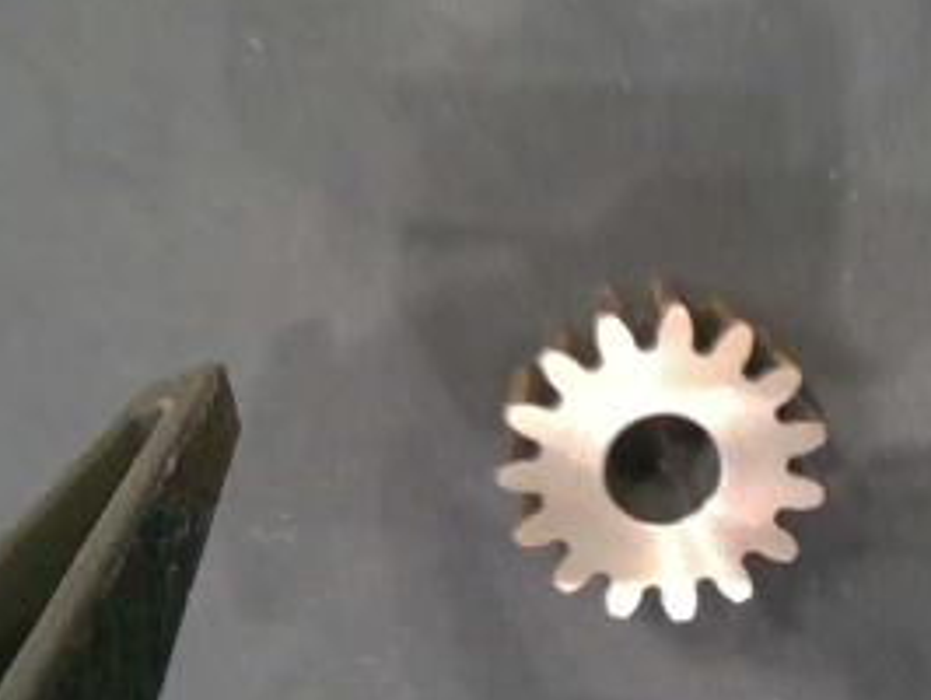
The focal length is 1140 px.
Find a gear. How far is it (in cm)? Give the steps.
Pixel: (666, 432)
Opposite edges: (566, 544), (779, 357)
Size in pixels = sqrt((779 - 566)^2 + (544 - 357)^2) = 283 px
Actual size: about 3.6 cm
Depth = focal length * actual size / size in pixels = 1140 * 3.6 / 283 = 14.5 cm
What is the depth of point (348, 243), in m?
0.158
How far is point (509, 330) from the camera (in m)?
0.162
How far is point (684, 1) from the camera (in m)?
0.149
